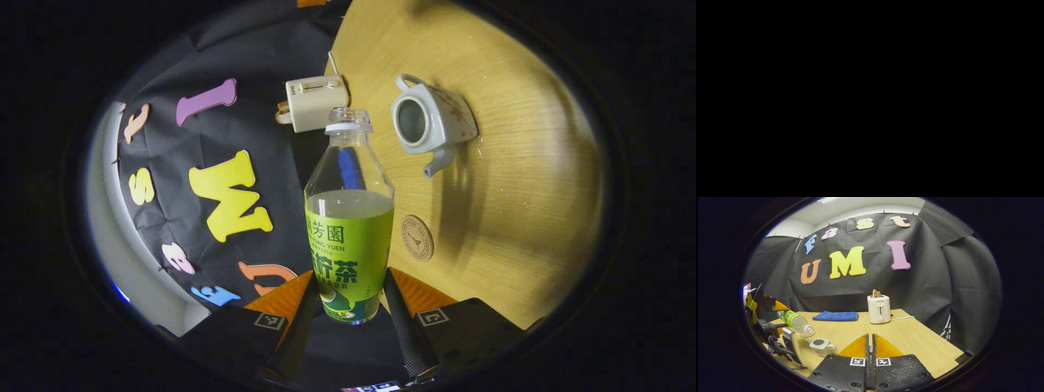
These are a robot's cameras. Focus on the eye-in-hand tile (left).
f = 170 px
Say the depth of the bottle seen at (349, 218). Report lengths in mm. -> 92 millimeters
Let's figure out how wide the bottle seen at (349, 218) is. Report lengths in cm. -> 5.3 centimeters
